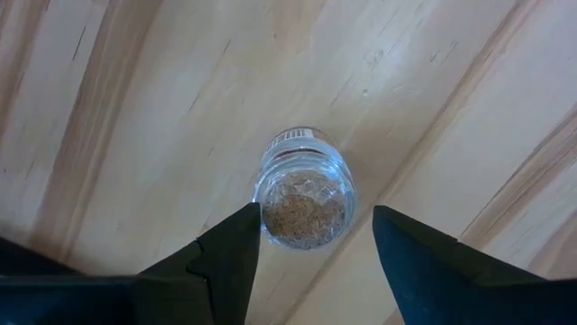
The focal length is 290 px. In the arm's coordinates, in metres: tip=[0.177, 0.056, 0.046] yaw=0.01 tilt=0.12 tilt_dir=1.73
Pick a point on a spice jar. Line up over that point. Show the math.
Spice jar: pixel (305, 197)
Where the gripper would land: (318, 216)
Offset right in the picture ~ -0.005 m
Offset up in the picture ~ 0.011 m
Picture right, in the arm's axes = (cos(yaw), sin(yaw)) = (cos(0.01), sin(0.01)) = (1.000, 0.010)
Picture up, in the arm's axes = (-sin(yaw), cos(yaw)) = (-0.010, 1.000)
Move = offset right * picture right + offset up * picture up = -0.005 * (1.000, 0.010) + 0.011 * (-0.010, 1.000) = (-0.005, 0.011) m
Target = tip + move = (0.177, 0.056) + (-0.005, 0.011) = (0.172, 0.067) m
Length of the move = sqrt((-0.005)**2 + 0.011**2) = 0.012 m
Lined up already (within 0.02 m)? 0.012 < 0.02, so yes
